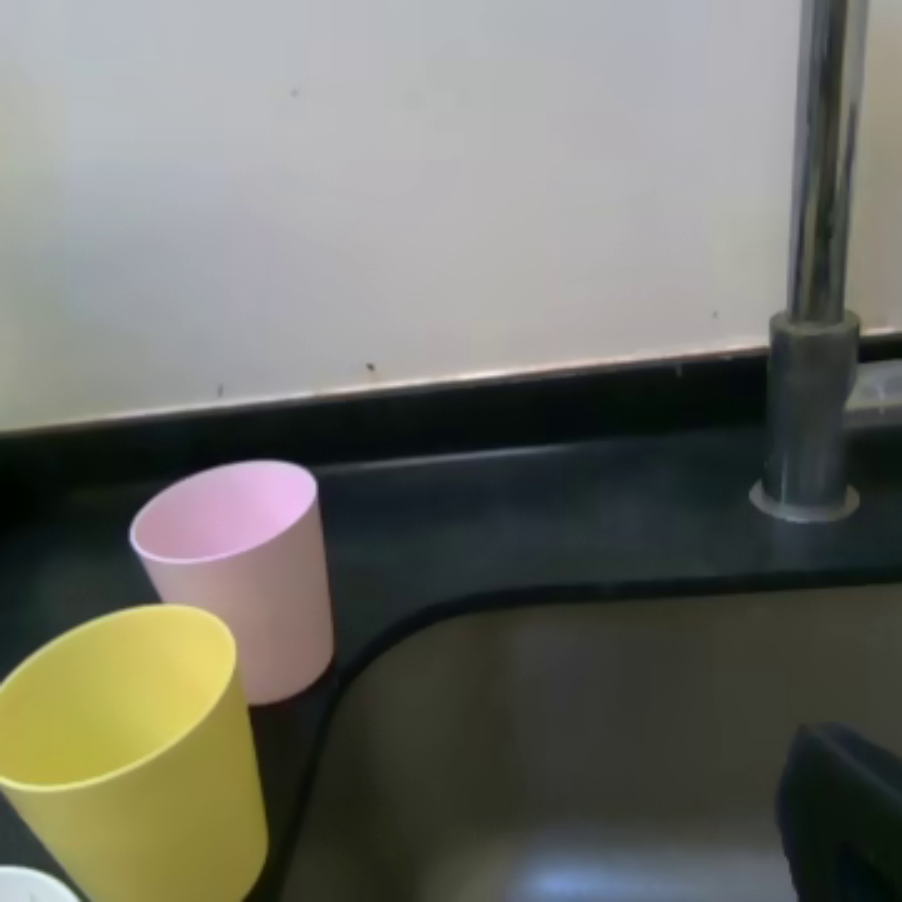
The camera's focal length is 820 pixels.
If this photo were rotated 180 degrees, would the pink cup end up to the right or left of the faucet?

Right

Cutting a strip off one side of this photo to lose the faucet but keep the pink cup, which side should I cut, left or right?

Right

Reading the picture upward from its lower edge, which comes last, the pink cup or the faucet?

The faucet

